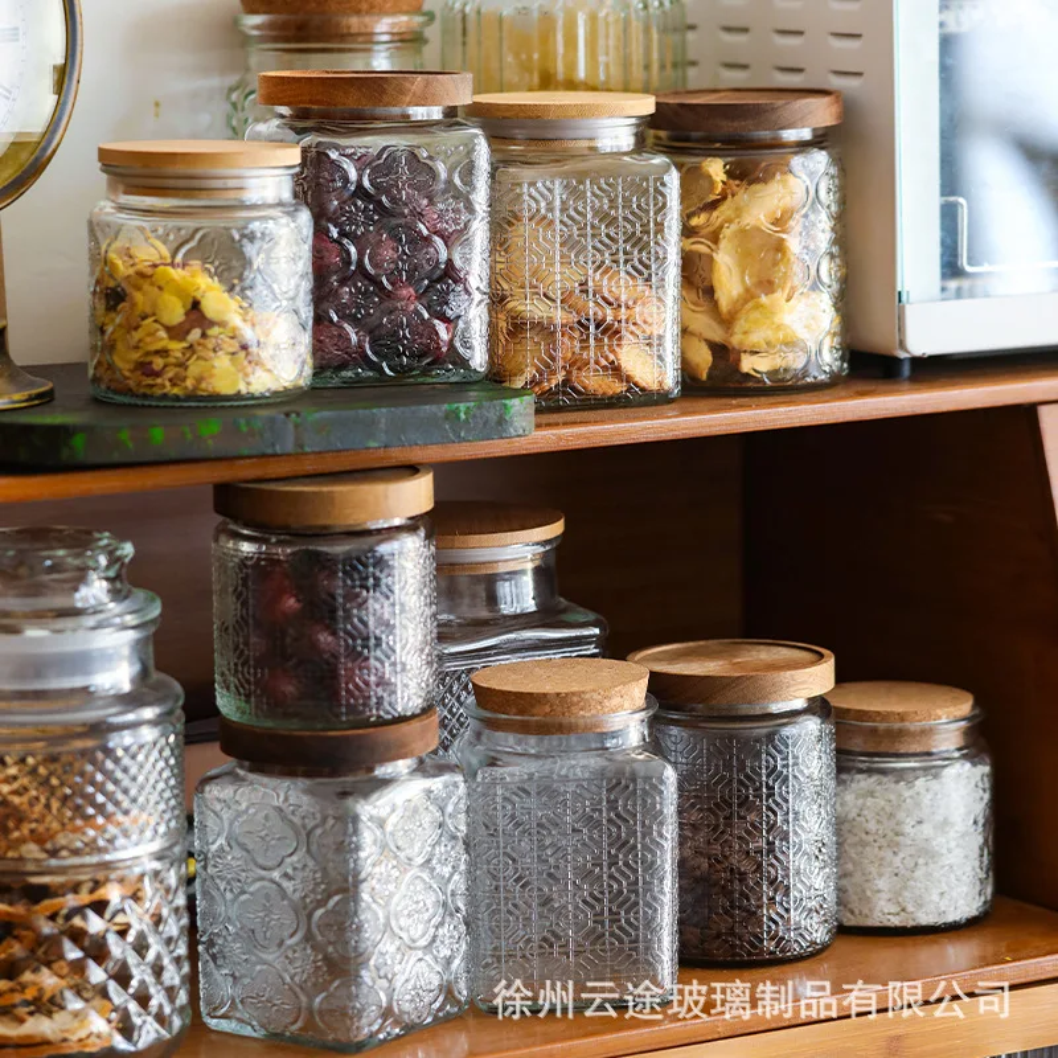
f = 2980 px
the depth at the jar with dried fruit slices at pixel 583,249? No need to be exact.
Answer:
1.4 m
Kindly provide the distance between the round wooden lid at pixel 329,499 and the jar with dried fruit slices at pixel 583,249. No need to be exact.
Answer:
0.2 m
Kindly provide the distance between the small glass jar at pixel 568,839 and the jar with dried red berries at pixel 390,222. No need to be exact.
Answer:
0.3 m
The spot at pixel 142,517 is how far from the ribbed glass jar at pixel 200,275? No need to be exact.
Answer:
0.3 m
Estimate the camera's range to the small glass jar at pixel 568,839. No need to be exact.
Answer:
1.4 m
Not the pixel distance, the real one: how far is the spot at pixel 126,862 from the spot at pixel 548,27? No need to be exact.
Answer:
0.5 m
I need to know if the jar with dried red berries at pixel 390,222 is closer than 3 m to the camera.
Answer:
Yes
